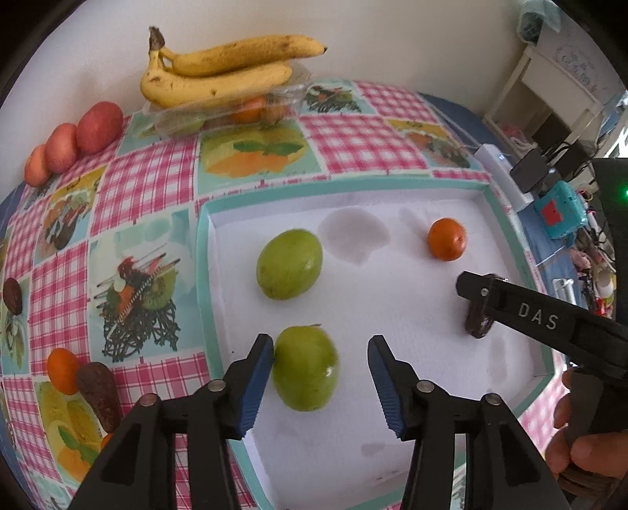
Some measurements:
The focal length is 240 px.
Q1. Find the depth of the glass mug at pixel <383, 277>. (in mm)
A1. not in the image

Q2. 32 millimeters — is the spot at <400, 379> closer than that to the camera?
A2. no

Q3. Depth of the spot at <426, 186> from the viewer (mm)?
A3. 195 millimeters

